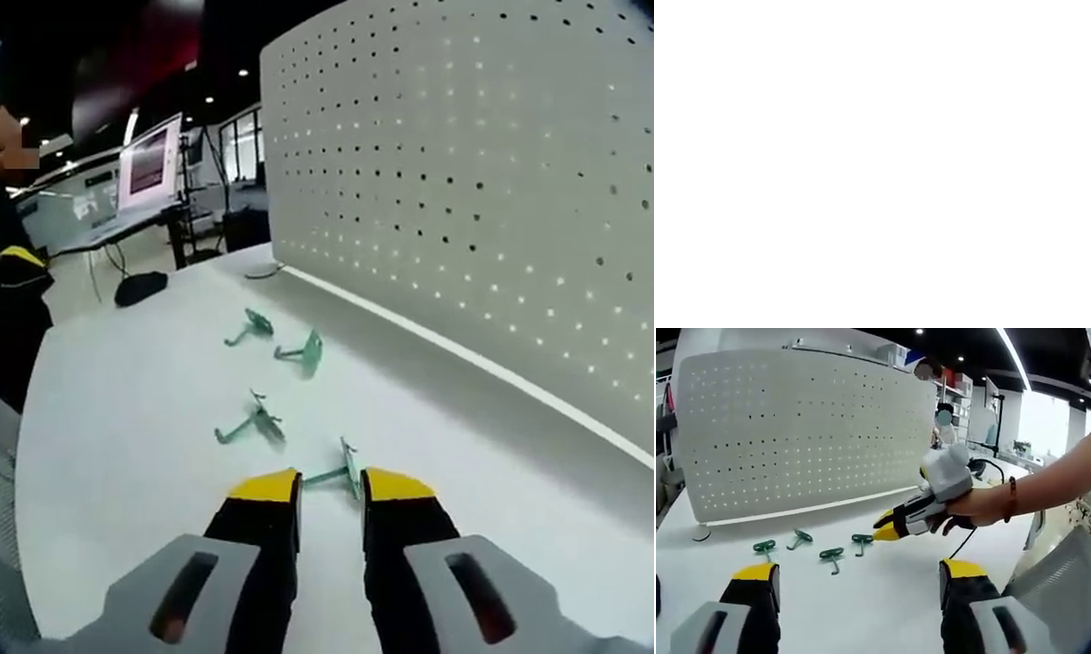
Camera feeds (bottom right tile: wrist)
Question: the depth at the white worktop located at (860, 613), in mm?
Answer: About 213 millimetres from the camera.

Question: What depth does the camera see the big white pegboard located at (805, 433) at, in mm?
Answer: Maybe 360 millimetres.

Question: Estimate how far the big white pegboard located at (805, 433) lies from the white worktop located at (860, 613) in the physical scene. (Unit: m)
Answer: Best guess: 0.349 metres.

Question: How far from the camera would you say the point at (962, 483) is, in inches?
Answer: Estimated at 9.7 inches.

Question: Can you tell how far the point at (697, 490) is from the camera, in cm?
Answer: The point at (697, 490) sits about 25.3 centimetres away.

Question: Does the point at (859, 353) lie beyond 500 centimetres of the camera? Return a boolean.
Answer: false

